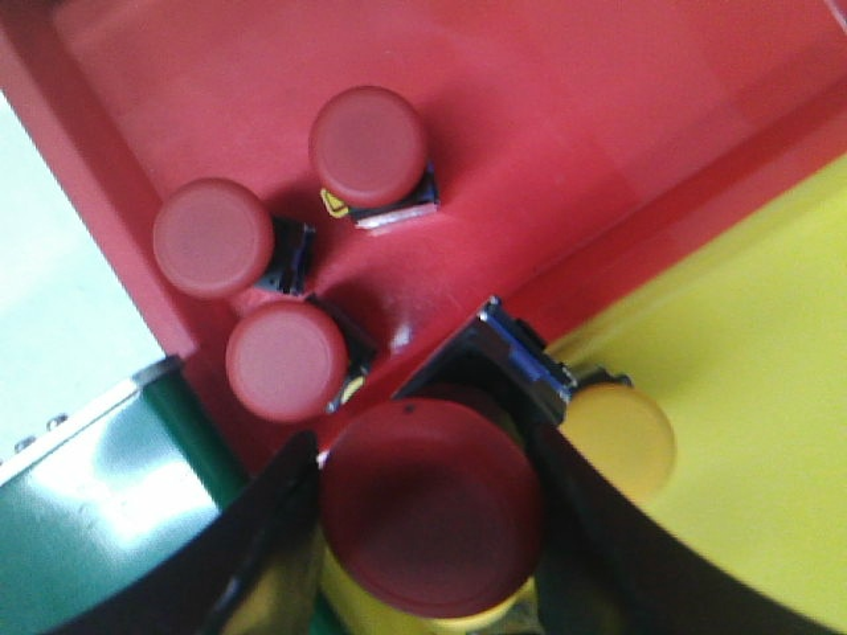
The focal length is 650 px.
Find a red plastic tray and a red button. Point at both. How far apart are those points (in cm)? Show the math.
Red plastic tray: pixel (606, 132), depth ≈ 27.8 cm
Red button: pixel (368, 135), depth ≈ 20.7 cm
Gap in the image plane ≈ 9.8 cm
Depth gap = 27.8 - 20.7 = 7.1 cm
Total distance = √(gap in the image plane² + depth gap²) = √(9.8² + 7.1²) = 12.1 cm
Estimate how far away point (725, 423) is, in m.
0.278
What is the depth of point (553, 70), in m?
0.280
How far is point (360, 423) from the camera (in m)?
0.100
